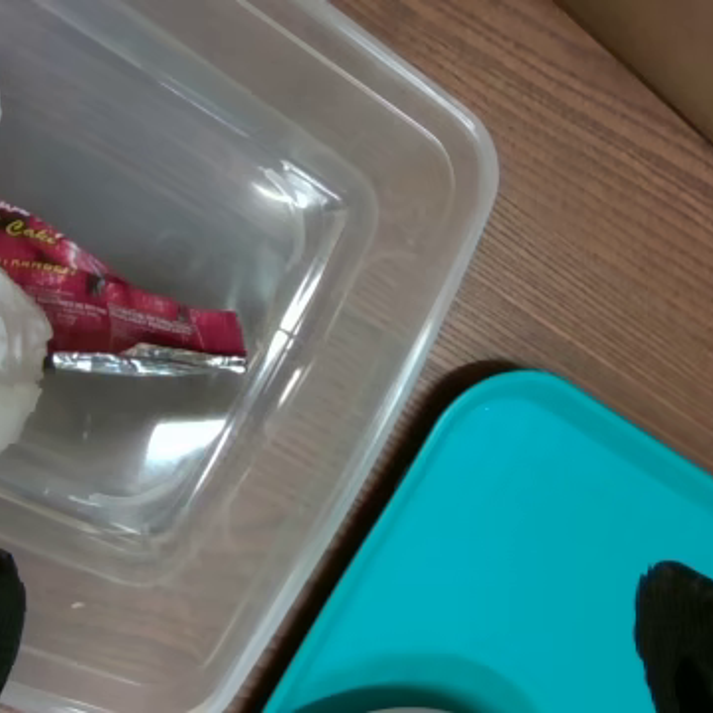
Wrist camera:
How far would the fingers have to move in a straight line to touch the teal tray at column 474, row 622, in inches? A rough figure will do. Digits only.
10

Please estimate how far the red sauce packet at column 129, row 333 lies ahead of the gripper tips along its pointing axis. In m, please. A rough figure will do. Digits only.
0.13

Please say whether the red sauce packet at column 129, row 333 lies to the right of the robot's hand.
no

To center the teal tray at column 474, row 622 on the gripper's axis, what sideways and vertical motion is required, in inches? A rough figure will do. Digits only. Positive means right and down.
3, 7

